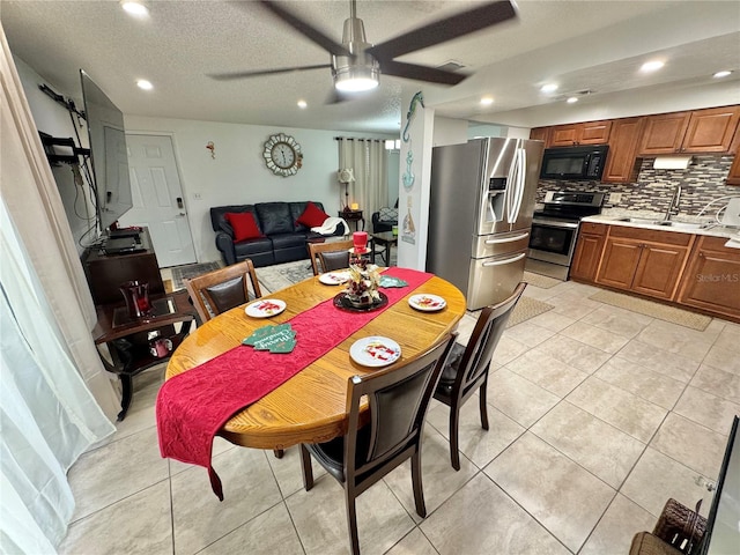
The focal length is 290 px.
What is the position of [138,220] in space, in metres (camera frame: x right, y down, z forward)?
(-3.57, -0.88, 4.46)

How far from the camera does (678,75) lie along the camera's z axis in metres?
2.11

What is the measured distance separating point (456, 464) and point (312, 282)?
4.37 ft

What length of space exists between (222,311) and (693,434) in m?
2.86

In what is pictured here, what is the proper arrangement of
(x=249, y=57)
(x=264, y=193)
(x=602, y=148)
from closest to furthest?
(x=249, y=57), (x=602, y=148), (x=264, y=193)

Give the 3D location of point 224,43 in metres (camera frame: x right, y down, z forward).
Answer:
(-0.97, -1.56, 1.93)

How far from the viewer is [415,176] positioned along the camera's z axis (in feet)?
10.5

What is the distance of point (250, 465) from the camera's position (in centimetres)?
155

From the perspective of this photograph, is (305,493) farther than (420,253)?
No

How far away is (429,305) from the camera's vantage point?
1549 millimetres

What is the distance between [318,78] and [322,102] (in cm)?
89

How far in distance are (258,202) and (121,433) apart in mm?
4282

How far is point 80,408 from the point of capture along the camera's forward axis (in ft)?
5.13

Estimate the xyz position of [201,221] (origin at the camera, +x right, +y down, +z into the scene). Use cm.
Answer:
(-284, -95, 488)

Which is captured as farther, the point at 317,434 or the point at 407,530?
the point at 407,530

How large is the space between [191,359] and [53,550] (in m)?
0.89

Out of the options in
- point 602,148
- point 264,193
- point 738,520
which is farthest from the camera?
point 264,193

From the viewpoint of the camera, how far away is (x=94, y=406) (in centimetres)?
161

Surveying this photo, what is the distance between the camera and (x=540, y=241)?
4.16 m

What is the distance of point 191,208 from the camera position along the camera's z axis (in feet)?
15.6

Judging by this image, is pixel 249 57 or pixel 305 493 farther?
pixel 249 57

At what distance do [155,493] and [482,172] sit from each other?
3.21 meters

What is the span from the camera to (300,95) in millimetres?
3176
